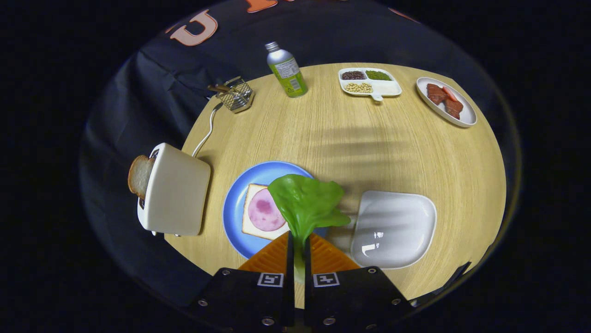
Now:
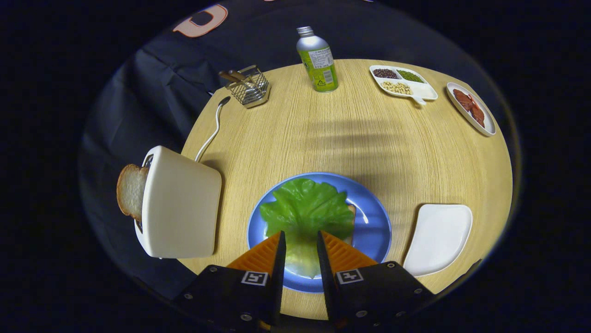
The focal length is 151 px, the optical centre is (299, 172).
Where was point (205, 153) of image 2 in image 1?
[200, 151]
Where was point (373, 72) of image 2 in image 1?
[341, 75]
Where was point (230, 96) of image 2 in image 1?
[222, 102]
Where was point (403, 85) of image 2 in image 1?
[366, 84]
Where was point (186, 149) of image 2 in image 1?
[186, 146]
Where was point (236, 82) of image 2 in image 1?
[223, 92]
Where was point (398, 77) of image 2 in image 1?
[364, 77]
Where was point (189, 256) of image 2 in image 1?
[179, 234]
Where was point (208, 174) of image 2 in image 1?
[201, 166]
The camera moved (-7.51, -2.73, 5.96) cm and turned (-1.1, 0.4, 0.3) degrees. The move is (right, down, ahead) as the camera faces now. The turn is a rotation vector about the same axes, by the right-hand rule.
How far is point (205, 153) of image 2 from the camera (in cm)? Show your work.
Same point in image 1: (200, 151)
Lens distortion: too large to triangulate
Depth by eye ≈ 37.1 cm
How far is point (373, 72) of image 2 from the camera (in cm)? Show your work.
Same point in image 1: (341, 75)
Lens distortion: too large to triangulate
Depth by eye ≈ 27.1 cm
